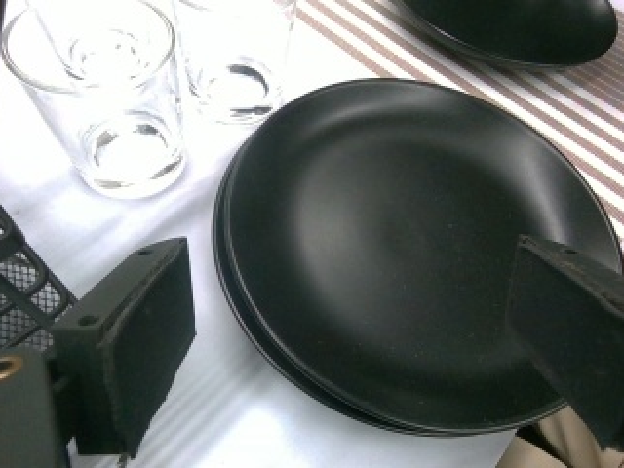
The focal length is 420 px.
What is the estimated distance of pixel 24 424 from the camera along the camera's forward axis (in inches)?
1.97

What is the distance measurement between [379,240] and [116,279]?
174 mm

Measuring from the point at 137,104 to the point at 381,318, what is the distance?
0.156 metres

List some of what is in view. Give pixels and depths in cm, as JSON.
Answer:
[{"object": "plate", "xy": [402, 242], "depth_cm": 23.7}]

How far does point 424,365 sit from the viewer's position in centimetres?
20.0

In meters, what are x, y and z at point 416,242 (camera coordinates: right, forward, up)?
(0.058, 0.237, -0.005)

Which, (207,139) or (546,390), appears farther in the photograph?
(207,139)

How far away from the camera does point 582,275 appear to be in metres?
0.077

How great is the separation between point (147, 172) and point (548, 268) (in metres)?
0.212

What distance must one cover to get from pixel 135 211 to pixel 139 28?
99 mm

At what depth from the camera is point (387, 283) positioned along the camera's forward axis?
224 mm

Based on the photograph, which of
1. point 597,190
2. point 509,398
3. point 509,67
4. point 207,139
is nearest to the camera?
point 509,398

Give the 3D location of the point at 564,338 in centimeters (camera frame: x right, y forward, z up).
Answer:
(4.8, 7.9, -2.0)

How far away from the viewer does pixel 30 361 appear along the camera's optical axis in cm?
6.1

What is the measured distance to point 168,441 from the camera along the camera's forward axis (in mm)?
188

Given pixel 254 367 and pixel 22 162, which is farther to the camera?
pixel 22 162

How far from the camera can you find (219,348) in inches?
8.36

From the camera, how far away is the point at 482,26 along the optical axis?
378mm
